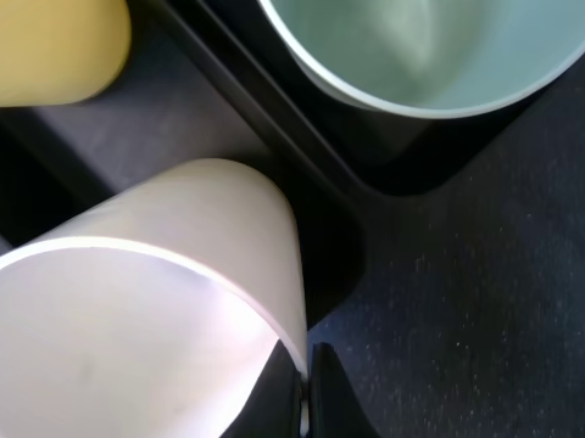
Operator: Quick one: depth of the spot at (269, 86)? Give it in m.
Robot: Seen from the camera, the spot at (269, 86) lies at a depth of 0.158 m.
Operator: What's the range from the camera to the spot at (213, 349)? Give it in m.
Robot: The z-distance from the camera to the spot at (213, 349) is 0.123 m.
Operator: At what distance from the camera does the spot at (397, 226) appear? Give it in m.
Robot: The spot at (397, 226) appears at a camera distance of 0.172 m.
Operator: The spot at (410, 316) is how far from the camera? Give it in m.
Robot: The distance between the lens and the spot at (410, 316) is 0.182 m.
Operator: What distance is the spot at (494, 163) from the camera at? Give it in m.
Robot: The depth of the spot at (494, 163) is 0.168 m.
